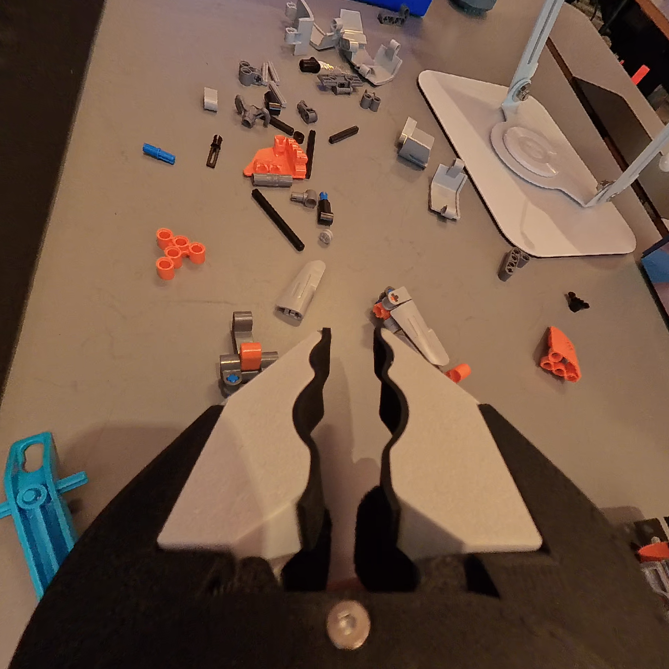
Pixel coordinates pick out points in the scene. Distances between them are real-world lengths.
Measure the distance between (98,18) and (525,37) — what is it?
20.80 inches

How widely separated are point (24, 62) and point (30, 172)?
6.8cm

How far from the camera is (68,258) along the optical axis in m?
0.18

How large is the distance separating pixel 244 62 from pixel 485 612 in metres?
0.34

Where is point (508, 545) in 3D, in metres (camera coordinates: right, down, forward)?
(0.030, 0.036, 0.059)

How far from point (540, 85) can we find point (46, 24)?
19.11 inches

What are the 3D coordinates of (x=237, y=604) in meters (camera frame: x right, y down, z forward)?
(-0.013, 0.037, 0.049)

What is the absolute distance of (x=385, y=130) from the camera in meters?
0.31

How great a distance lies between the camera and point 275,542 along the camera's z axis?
2.56 inches

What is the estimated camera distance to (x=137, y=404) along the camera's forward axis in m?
0.15

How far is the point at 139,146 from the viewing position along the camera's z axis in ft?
0.74

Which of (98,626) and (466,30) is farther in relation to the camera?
(466,30)

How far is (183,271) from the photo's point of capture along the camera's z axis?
194 millimetres

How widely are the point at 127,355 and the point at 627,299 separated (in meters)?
0.36

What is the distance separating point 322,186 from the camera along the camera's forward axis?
0.26m

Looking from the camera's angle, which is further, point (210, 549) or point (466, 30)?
point (466, 30)

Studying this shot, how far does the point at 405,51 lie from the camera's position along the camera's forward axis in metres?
0.39

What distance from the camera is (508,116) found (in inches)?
14.97

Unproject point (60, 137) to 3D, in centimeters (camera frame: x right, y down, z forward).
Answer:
(-13.6, -9.6, 20.2)
